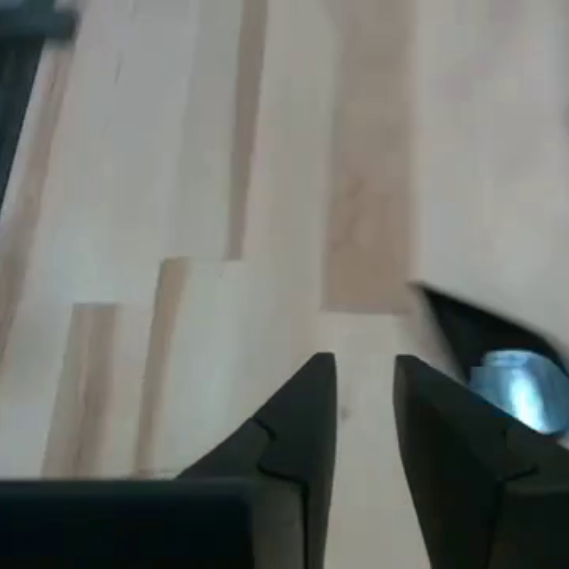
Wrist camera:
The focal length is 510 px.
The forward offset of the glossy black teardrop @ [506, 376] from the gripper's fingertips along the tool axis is 0.118 m.
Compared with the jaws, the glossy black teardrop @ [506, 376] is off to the right.
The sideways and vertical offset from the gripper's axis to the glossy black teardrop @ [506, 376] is 0.080 m right and 0.070 m down.
